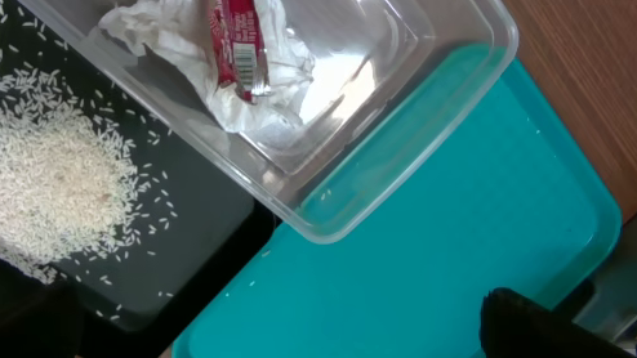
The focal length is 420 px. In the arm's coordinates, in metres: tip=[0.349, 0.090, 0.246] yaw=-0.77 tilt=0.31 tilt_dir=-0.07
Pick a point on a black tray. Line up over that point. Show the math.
Black tray: at (206, 250)
Going straight down, the gripper lands at: (211, 124)
Error right in the picture: about -0.007 m
Error up in the picture: about -0.115 m
Picture right, in the arm's axes = (cos(yaw), sin(yaw)) = (cos(-0.77), sin(-0.77)) = (0.718, -0.696)
Picture up, in the arm's axes = (-sin(yaw), cos(yaw)) = (0.696, 0.718)
Move = error right * picture right + error up * picture up = -0.007 * (0.718, -0.696) + (-0.115) * (0.696, 0.718) = (-0.085, -0.078) m
Target = tip + move = (0.349, 0.090) + (-0.085, -0.078) = (0.264, 0.012) m
Length of the move = sqrt((-0.085)^2 + (-0.078)^2) = 0.115 m
Already lined up (within 0.02 m)? 0.115 >= 0.02, so no
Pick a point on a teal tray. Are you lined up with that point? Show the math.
Teal tray: at (347, 313)
Going straight down, the gripper lands at: (211, 124)
Error right in the picture: about 0.126 m
Error up in the picture: about -0.199 m
Picture right, in the arm's axes = (cos(yaw), sin(yaw)) = (cos(-0.77), sin(-0.77)) = (0.718, -0.696)
Picture up, in the arm's axes = (-sin(yaw), cos(yaw)) = (0.696, 0.718)
Move = error right * picture right + error up * picture up = 0.126 * (0.718, -0.696) + (-0.199) * (0.696, 0.718) = (-0.048, -0.231) m
Target = tip + move = (0.349, 0.090) + (-0.048, -0.231) = (0.301, -0.141) m
Length of the move = sqrt((-0.048)^2 + (-0.231)^2) = 0.236 m
Lined up (within 0.02 m)? 0.236 >= 0.02, so no
